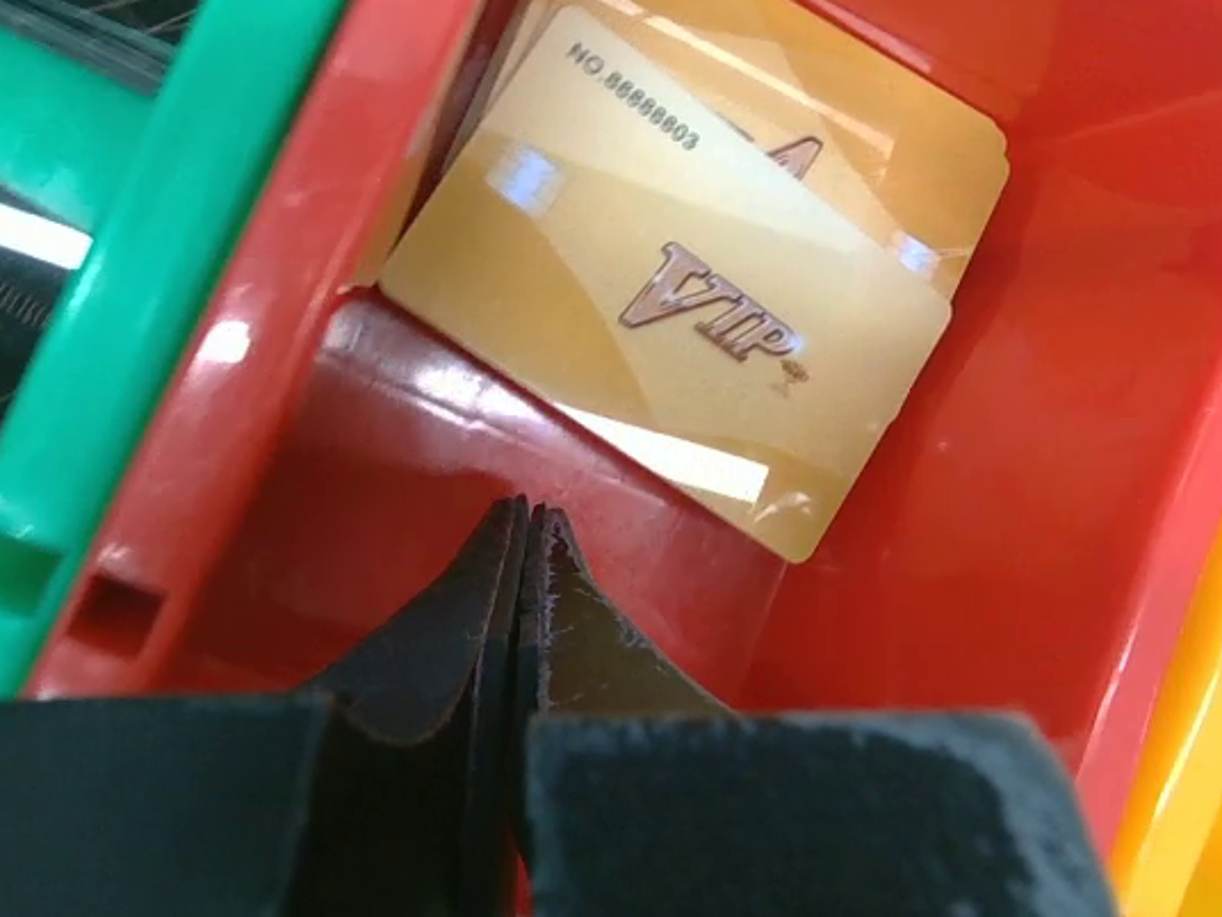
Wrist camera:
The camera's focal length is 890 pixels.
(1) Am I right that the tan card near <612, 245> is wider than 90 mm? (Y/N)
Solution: N.
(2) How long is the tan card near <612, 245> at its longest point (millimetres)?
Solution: 85 mm.
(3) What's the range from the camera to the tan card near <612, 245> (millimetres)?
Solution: 141 mm.
